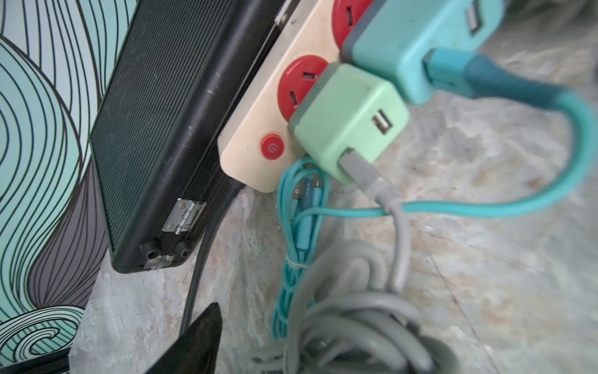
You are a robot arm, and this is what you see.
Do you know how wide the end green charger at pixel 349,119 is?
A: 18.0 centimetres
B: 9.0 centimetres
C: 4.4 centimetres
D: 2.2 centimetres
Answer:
C
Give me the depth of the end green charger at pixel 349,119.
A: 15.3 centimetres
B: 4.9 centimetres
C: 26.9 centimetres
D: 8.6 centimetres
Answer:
D
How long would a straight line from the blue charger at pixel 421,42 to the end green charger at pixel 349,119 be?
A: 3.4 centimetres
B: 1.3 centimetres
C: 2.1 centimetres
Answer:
A
